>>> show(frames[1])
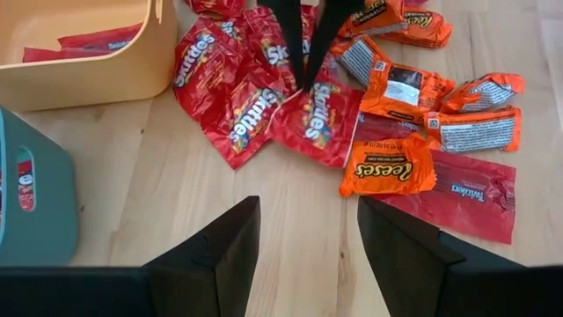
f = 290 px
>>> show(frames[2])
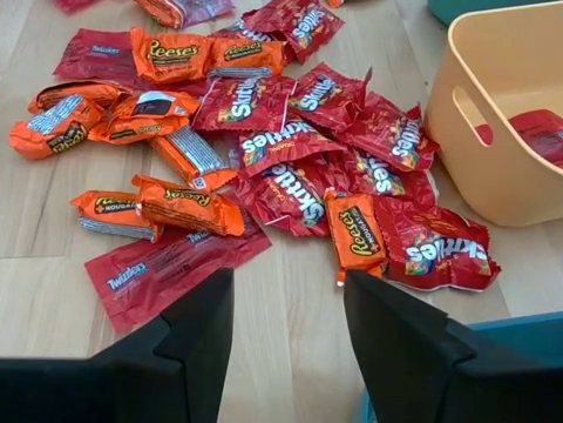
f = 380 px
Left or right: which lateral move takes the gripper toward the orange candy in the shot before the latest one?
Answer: Right.
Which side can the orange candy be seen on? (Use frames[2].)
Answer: Left.
